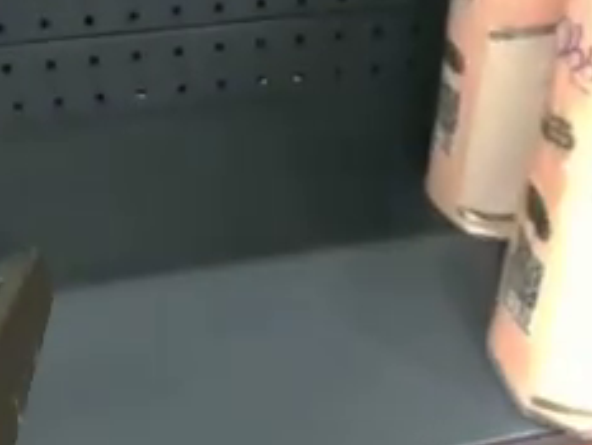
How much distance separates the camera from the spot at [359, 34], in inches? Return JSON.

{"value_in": 19.8}

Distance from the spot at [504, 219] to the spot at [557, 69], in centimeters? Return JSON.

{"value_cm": 15.9}

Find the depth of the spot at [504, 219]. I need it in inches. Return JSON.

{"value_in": 16.2}

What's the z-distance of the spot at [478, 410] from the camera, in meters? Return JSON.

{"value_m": 0.323}

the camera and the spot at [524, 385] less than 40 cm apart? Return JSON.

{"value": true}

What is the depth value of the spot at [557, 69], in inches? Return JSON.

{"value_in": 10.2}

